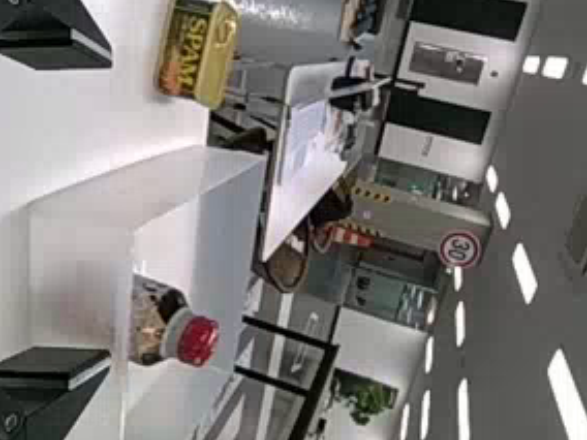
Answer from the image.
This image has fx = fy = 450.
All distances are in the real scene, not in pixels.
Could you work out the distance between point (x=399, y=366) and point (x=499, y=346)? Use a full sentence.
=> The distance of point (x=399, y=366) from point (x=499, y=346) is about 474 centimetres.
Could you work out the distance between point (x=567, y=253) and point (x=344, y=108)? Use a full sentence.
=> The distance of point (x=567, y=253) from point (x=344, y=108) is about 364 centimetres.
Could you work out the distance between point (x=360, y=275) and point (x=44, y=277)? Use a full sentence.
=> The distance of point (x=360, y=275) from point (x=44, y=277) is about 1078 centimetres.
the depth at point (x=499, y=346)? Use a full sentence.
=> The depth of point (x=499, y=346) is 553 centimetres.
